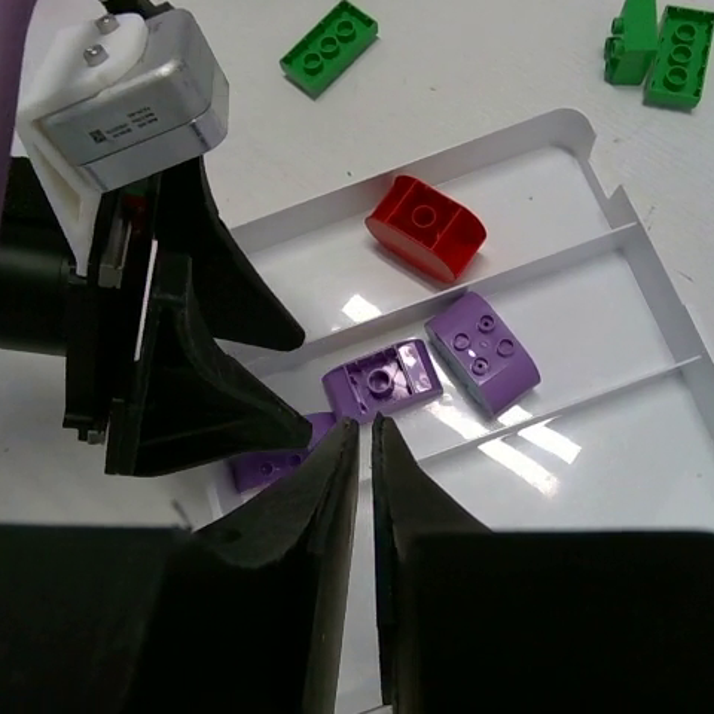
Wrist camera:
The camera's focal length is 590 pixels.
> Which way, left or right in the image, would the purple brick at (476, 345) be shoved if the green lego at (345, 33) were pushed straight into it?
right
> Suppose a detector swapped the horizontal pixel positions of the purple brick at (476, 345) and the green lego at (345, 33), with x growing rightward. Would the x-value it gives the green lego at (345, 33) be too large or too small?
too large
